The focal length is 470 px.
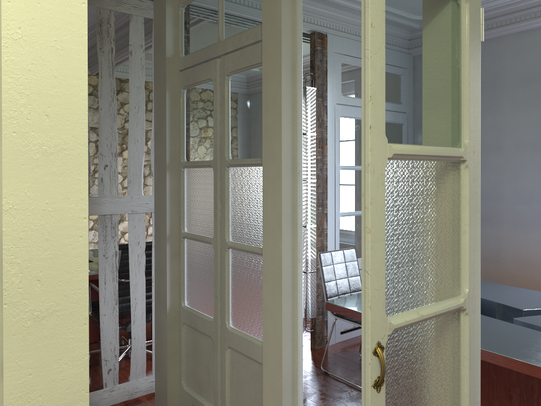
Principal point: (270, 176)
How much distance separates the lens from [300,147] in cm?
204

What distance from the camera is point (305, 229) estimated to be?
158 inches

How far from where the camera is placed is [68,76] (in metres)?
0.60

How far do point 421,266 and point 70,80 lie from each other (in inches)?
39.0

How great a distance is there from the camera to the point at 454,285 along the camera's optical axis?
53.1 inches

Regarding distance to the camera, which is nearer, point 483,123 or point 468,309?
point 468,309

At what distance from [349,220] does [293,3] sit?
8.86 ft

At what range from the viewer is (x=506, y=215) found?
420 cm

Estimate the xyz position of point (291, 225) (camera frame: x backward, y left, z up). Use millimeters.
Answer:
(-2016, -90, -209)

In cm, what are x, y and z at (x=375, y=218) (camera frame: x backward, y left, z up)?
(-111, -25, -10)

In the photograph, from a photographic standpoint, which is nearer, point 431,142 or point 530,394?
point 431,142

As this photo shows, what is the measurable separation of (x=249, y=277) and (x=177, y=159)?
950mm

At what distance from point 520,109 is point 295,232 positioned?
3053 millimetres

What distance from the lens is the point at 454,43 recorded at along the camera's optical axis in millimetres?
1342

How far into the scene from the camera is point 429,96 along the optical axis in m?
1.27

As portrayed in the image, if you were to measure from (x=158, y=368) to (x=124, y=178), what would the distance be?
11.6 feet

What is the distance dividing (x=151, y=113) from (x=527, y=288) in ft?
15.7

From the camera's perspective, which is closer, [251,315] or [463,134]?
[463,134]

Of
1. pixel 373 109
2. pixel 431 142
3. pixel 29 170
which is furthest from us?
pixel 431 142

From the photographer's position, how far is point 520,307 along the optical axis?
10.1ft

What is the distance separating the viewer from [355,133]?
4.42 meters

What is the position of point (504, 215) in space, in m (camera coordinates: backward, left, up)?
(-4.21, -2.11, -0.35)

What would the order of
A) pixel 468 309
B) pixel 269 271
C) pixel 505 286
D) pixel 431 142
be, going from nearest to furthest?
pixel 431 142
pixel 468 309
pixel 269 271
pixel 505 286
